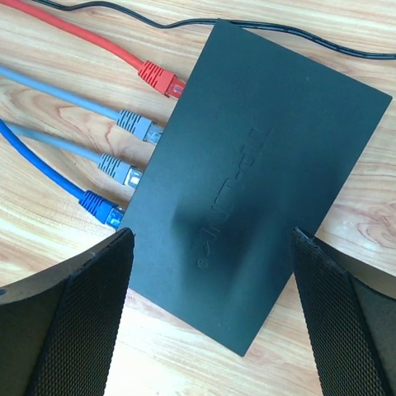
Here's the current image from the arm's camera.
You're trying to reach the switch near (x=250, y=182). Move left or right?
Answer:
Right
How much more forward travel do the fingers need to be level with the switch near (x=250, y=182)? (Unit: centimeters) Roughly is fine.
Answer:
Approx. 3 centimetres
